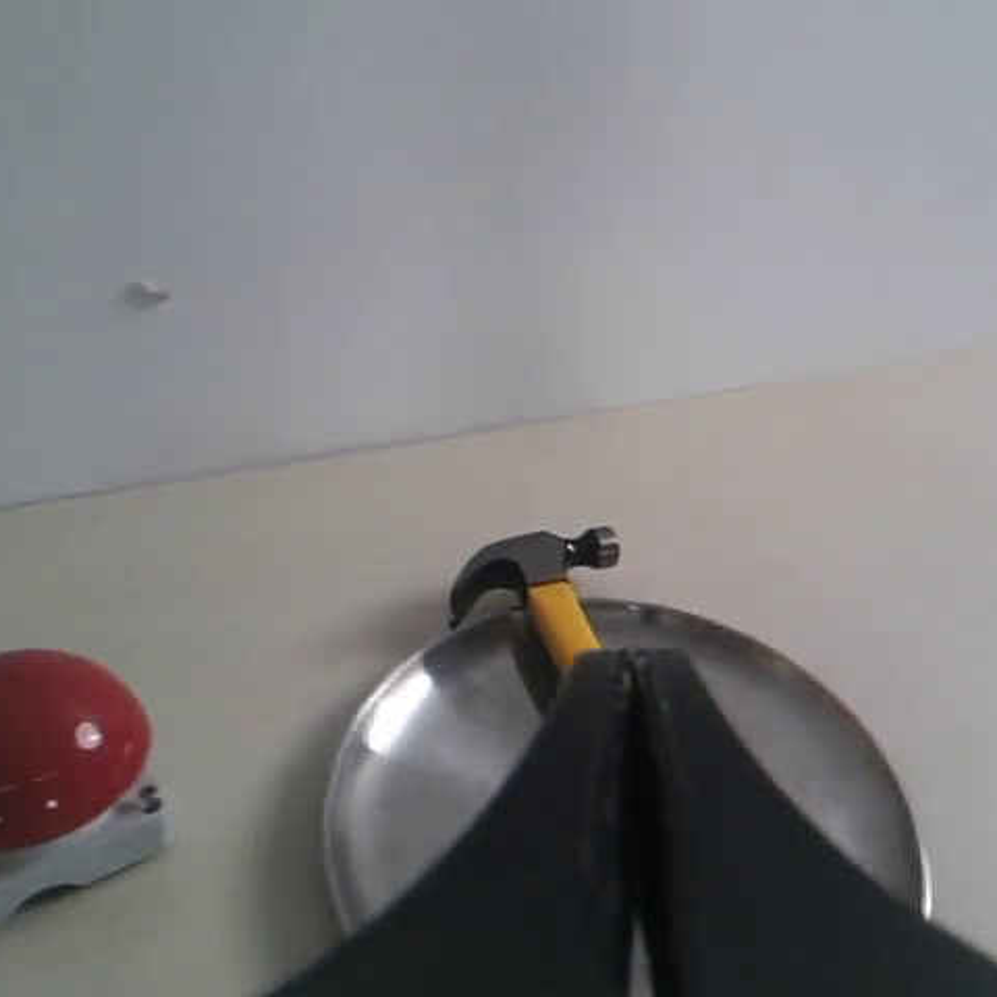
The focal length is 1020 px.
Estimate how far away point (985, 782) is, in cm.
51.2
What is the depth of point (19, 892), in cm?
38.2
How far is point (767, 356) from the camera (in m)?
0.81
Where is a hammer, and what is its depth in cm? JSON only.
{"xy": [528, 561], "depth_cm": 54.9}
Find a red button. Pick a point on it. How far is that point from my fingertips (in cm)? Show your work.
Where the fingertips would meet: pixel (634, 724), depth: about 12.0 cm
Red button: pixel (52, 728), depth: about 39.0 cm
Forward = object depth - fingertip depth = 39.0 - 12.0 = 27.0 cm
Right of the fingertips: about -21.6 cm
Down from the fingertips: about 7.2 cm
Straight-line distance = sqrt(forward^2 + right^2 + down^2) = sqrt(27.0^2 + (-21.6)^2 + 7.2^2) = 35.3 cm
